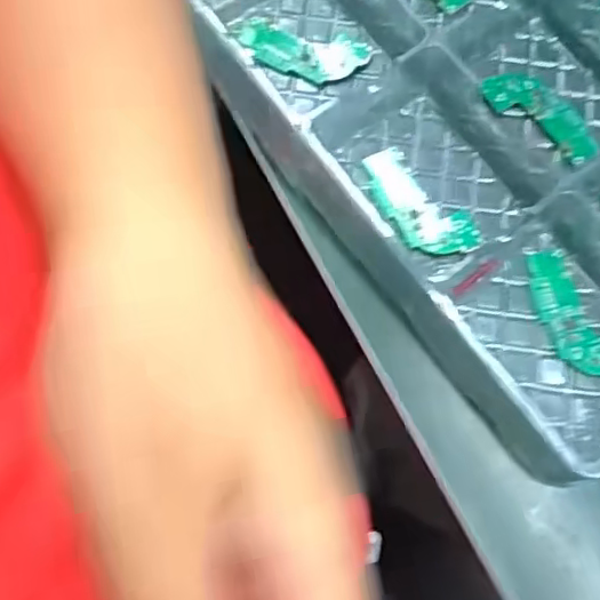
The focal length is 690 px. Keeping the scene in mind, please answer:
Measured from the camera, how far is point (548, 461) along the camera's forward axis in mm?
267

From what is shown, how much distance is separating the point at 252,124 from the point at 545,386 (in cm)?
17.6

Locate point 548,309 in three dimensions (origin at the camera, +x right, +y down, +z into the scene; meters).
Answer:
(0.109, 0.004, 0.296)

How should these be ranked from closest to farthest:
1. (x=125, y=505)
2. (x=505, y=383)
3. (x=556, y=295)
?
(x=125, y=505), (x=505, y=383), (x=556, y=295)

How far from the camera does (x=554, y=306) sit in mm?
295

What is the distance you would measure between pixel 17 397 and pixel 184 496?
0.064 metres

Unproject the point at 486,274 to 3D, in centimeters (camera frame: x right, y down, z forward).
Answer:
(8.3, -1.1, 30.2)

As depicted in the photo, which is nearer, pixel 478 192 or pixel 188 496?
pixel 188 496

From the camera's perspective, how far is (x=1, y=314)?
18.4 cm

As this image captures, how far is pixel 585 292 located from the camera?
0.971 feet

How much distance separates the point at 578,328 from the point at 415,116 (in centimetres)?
12.6

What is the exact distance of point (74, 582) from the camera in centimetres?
17.6

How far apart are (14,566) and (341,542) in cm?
7.6

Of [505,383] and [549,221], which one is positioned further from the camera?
[549,221]

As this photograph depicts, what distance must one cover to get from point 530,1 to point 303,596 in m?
0.308

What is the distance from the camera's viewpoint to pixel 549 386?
0.946ft

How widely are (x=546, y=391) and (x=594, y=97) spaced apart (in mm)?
148

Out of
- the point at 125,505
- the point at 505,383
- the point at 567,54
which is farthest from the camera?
the point at 567,54

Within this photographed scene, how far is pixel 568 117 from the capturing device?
31.8cm

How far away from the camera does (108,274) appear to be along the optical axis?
0.503ft

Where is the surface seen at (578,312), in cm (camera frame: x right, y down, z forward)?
(12.2, 0.6, 29.4)

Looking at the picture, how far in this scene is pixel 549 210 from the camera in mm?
302

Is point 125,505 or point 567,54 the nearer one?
point 125,505
